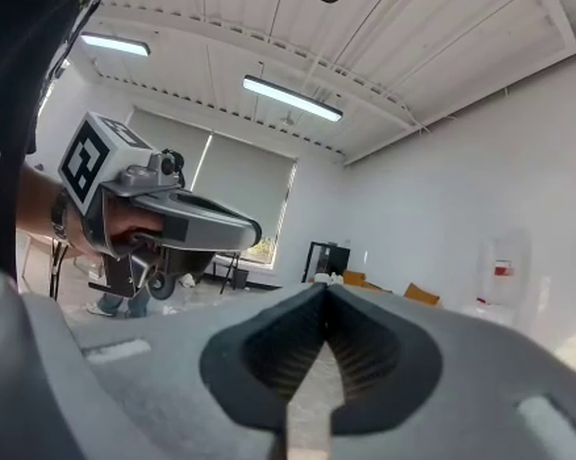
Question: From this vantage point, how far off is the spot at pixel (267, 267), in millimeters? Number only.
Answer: 3955

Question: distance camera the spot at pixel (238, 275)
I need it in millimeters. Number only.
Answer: 3545

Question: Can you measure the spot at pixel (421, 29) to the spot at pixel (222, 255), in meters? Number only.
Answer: 4.100

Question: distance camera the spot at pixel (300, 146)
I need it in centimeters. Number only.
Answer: 382.3

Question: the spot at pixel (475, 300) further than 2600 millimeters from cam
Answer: No.

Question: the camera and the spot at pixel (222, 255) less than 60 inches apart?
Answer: No.

